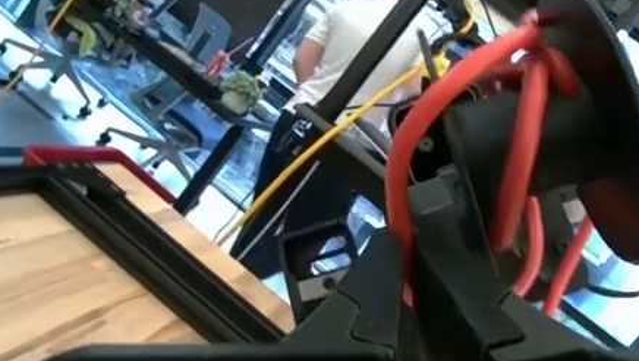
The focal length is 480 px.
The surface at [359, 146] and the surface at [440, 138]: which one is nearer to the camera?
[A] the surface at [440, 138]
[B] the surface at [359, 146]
A
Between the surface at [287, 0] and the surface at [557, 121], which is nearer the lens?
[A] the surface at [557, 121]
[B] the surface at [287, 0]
A
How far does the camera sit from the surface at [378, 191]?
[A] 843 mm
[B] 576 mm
A
